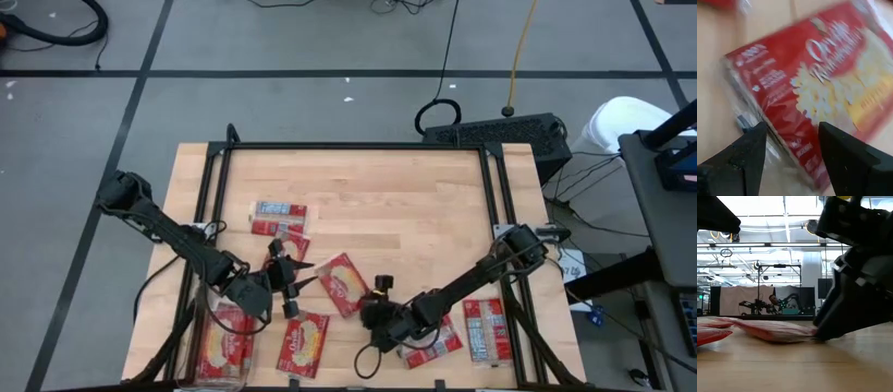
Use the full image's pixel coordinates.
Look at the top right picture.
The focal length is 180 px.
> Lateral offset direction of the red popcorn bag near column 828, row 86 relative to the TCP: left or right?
right
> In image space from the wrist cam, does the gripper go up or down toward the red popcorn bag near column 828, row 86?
up
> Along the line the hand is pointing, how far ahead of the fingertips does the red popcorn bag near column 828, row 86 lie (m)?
0.019
